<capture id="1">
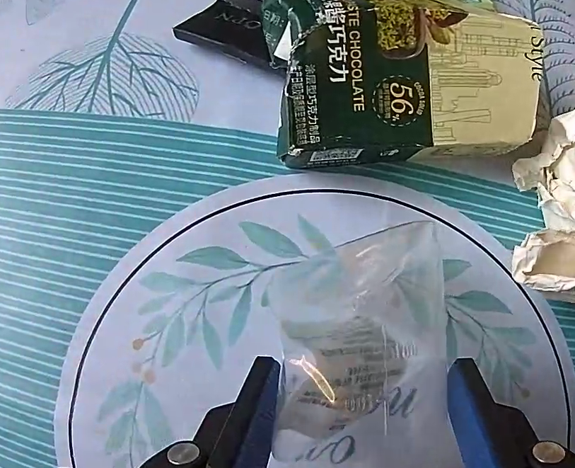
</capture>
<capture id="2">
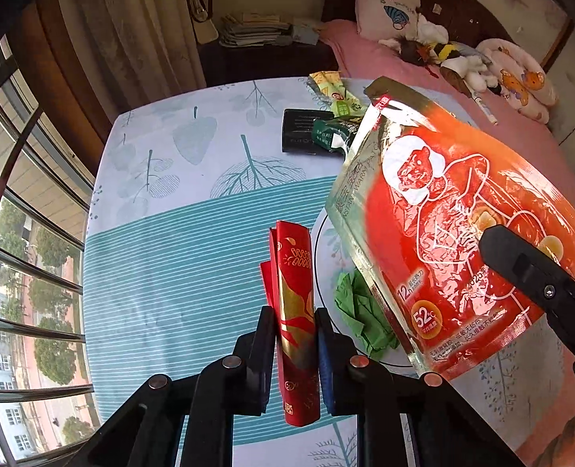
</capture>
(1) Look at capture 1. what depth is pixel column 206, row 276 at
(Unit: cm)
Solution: 14.8
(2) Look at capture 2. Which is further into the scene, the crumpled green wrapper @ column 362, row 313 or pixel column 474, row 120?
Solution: pixel column 474, row 120
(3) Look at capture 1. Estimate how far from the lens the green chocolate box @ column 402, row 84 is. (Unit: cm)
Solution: 13.0
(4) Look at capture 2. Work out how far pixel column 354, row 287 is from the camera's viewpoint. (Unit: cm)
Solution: 21.1
